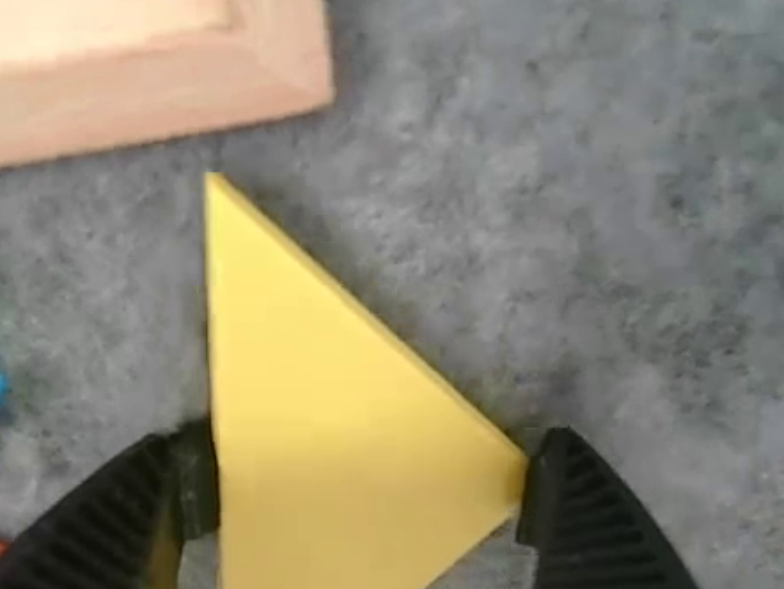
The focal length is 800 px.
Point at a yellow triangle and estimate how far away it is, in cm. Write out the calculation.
Pixel: (364, 474)
Edge pixels: (218, 457), (516, 447)
Size in pixels = sqrt((516 - 218)^2 + (457 - 447)^2) = 298 px
Actual size ≈ 4.5 cm
Depth = focal length * actual size / size in pixels = 800 * 4.5 / 298 = 12.1 cm
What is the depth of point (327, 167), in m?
0.108
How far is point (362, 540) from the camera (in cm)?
12.5
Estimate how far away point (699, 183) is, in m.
0.112
